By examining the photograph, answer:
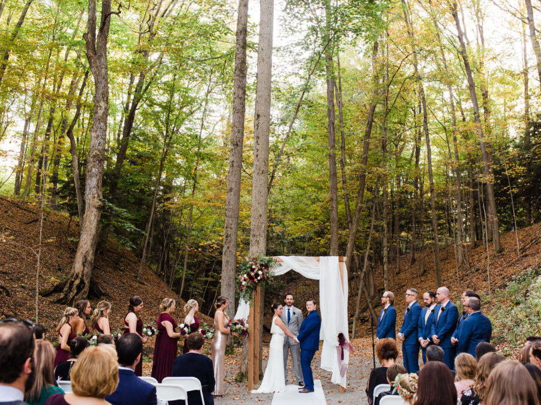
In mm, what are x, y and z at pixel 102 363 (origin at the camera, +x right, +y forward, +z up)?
(-829, 2069, -797)

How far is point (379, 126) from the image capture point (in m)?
15.7

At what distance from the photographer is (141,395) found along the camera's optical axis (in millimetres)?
2678

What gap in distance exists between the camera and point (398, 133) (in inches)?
649

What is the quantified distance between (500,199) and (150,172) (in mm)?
15968

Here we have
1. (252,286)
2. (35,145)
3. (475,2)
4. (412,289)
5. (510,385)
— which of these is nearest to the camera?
(510,385)

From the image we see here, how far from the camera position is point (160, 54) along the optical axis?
15.8 m

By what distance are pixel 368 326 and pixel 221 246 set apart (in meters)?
7.39

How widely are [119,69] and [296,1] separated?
656 cm

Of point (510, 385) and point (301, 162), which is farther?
point (301, 162)

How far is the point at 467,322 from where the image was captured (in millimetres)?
5404

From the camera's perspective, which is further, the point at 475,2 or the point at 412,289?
the point at 475,2

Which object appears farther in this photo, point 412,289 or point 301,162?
point 301,162

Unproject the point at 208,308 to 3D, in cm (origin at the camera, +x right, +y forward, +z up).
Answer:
(-339, 2275, -579)

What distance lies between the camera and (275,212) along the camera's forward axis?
18.3m

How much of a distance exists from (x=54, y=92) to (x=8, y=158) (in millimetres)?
2101

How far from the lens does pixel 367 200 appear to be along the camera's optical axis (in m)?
20.5

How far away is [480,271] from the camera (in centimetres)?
1626

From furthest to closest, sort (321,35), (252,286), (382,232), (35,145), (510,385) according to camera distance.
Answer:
1. (382,232)
2. (321,35)
3. (35,145)
4. (252,286)
5. (510,385)

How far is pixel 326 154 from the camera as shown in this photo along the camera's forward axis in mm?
15982

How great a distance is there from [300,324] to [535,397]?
584 centimetres

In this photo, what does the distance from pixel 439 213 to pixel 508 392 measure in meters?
23.8

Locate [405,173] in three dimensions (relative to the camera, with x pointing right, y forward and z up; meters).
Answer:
(5.95, 18.29, 1.29)
